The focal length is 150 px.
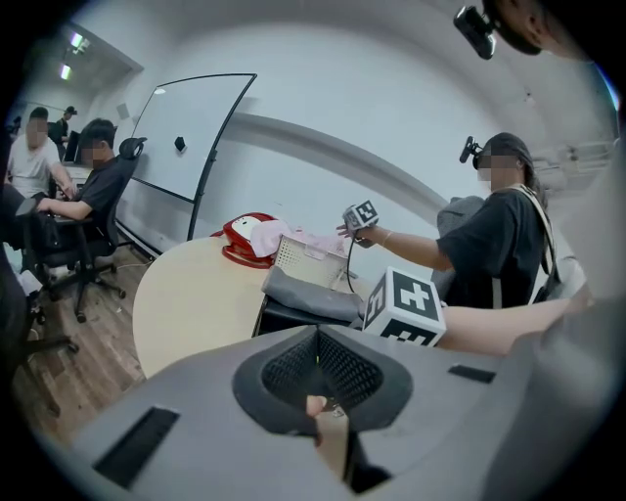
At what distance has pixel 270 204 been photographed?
955 millimetres

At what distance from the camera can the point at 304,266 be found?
493mm

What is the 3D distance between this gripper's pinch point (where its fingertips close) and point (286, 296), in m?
0.143

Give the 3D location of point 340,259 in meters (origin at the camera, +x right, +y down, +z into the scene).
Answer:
(0.092, 0.033, 0.499)

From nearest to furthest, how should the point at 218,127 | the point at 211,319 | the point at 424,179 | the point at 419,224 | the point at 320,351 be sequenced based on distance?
the point at 320,351
the point at 211,319
the point at 218,127
the point at 424,179
the point at 419,224

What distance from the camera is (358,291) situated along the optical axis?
2.171ft

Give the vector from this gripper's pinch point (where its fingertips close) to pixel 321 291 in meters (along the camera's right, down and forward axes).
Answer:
(0.008, 0.040, 0.217)

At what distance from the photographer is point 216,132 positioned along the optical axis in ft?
2.009

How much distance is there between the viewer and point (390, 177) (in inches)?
35.09

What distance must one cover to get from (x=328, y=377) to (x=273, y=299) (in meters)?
0.171

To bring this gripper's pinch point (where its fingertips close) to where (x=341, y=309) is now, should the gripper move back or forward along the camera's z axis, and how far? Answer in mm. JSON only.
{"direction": "forward", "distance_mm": 162}

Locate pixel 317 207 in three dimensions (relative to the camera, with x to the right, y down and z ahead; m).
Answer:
(0.022, -0.279, 0.952)

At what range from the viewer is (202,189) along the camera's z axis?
687 millimetres

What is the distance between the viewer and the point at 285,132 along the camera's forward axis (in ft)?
2.775

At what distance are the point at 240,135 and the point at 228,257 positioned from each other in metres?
0.991

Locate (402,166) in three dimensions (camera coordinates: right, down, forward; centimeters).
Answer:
(54.2, -51.2, 75.6)

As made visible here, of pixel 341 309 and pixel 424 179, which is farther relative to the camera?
pixel 424 179

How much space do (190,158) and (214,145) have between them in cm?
18.4

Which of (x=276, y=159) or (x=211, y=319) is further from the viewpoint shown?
(x=276, y=159)

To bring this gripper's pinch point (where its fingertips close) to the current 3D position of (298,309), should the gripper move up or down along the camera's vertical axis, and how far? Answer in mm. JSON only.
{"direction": "down", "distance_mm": 49}

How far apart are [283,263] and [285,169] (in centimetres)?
72.4

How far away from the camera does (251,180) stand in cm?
92.5

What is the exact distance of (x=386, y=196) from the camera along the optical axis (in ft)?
3.014

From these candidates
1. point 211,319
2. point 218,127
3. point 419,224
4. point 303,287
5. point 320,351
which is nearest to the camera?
point 320,351

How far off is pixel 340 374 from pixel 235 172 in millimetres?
1200

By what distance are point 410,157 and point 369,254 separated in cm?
70.6

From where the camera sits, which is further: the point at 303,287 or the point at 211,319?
the point at 303,287
